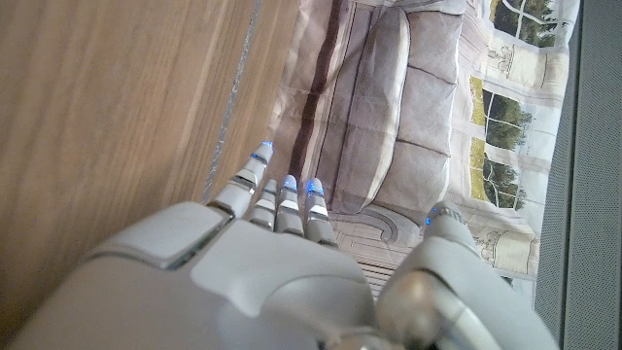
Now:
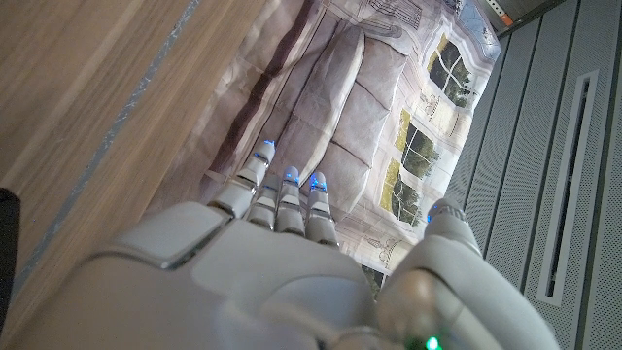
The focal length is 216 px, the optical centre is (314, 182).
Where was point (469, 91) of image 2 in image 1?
[556, 24]
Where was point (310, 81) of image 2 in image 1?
[358, 83]
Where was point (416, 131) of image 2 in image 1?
[493, 96]
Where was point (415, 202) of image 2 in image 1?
[513, 180]
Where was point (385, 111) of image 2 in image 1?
[450, 86]
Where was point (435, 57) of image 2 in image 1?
[497, 1]
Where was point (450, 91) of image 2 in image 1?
[527, 34]
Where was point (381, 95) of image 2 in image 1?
[442, 70]
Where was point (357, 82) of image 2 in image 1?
[410, 66]
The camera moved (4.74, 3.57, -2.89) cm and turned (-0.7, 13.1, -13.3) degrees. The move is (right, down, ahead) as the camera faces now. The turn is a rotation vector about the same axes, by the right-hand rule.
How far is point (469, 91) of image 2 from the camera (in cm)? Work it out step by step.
Match in image 1: (556, 24)
Lens distortion: small, but non-square pixels can throw off triangulation
Depth by eye ≈ 86.6 cm
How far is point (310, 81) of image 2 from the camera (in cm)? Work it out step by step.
Match in image 1: (358, 83)
Lens distortion: small, but non-square pixels can throw off triangulation
Depth by eye ≈ 58.6 cm
